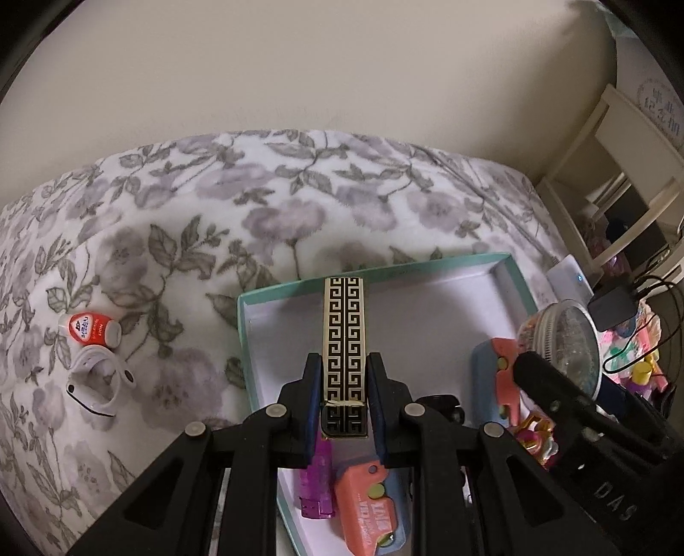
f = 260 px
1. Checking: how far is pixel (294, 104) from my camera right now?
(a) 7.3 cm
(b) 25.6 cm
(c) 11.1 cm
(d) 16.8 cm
(b) 25.6 cm
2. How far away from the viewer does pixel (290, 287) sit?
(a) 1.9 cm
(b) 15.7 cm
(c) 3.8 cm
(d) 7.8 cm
(b) 15.7 cm
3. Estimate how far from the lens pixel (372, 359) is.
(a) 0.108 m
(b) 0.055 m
(a) 0.108 m
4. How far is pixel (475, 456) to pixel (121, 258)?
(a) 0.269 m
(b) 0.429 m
(a) 0.269 m
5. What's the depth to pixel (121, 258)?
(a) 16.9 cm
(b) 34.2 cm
(a) 16.9 cm
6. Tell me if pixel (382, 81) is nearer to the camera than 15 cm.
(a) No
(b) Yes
(a) No
